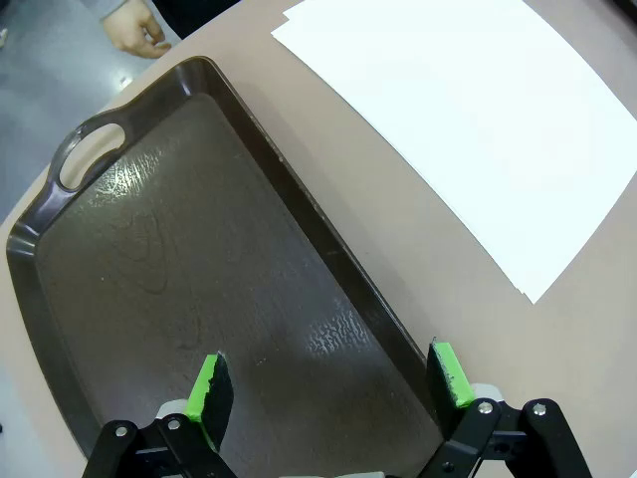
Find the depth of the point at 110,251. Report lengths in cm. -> 27.0 centimetres
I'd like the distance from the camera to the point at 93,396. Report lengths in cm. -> 25.5 centimetres
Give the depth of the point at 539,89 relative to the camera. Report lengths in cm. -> 24.4 centimetres
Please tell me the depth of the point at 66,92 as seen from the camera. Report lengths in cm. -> 141.5 centimetres
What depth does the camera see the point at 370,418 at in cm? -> 22.2 centimetres
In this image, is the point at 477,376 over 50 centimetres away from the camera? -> No
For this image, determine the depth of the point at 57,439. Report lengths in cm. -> 26.1 centimetres
